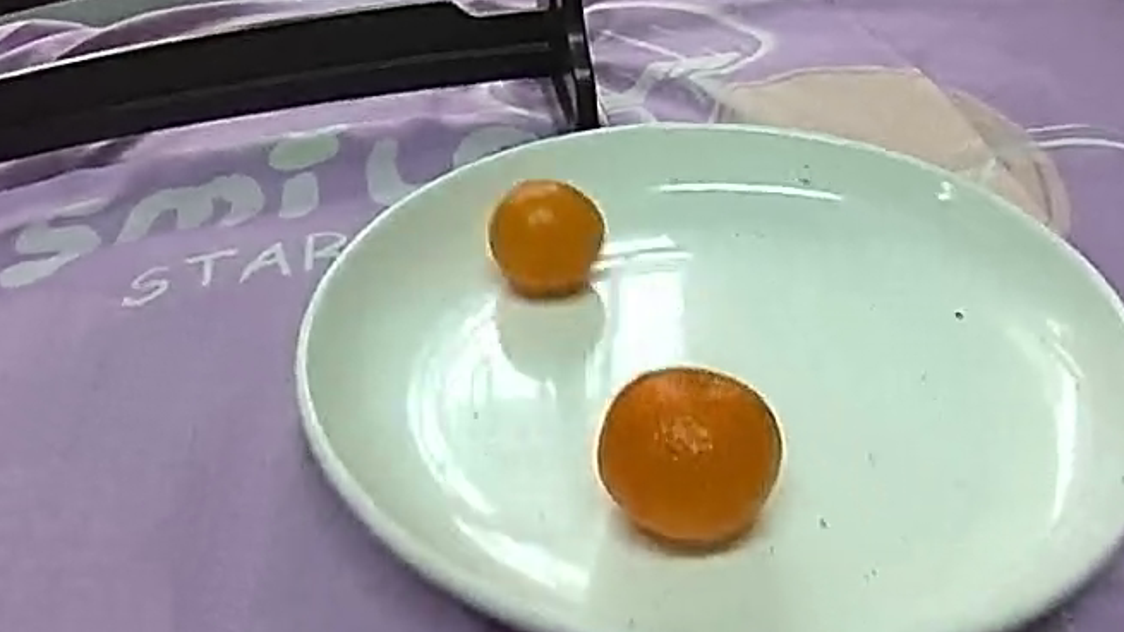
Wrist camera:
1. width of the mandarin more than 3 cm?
Yes.
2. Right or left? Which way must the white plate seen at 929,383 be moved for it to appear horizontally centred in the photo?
left
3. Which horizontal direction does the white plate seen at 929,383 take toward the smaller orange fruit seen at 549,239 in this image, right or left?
left
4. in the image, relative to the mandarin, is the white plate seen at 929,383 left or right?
right
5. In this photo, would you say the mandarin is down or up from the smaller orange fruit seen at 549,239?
down
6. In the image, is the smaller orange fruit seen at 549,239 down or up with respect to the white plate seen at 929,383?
up
